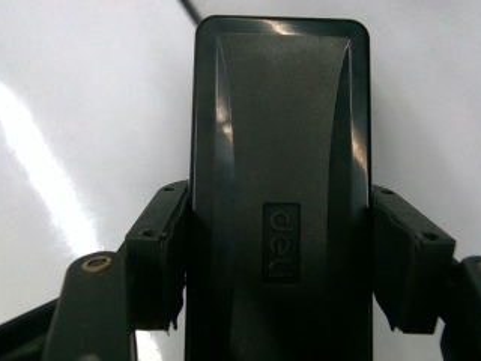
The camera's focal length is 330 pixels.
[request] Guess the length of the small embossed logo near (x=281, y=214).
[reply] Approx. 1.8 cm.
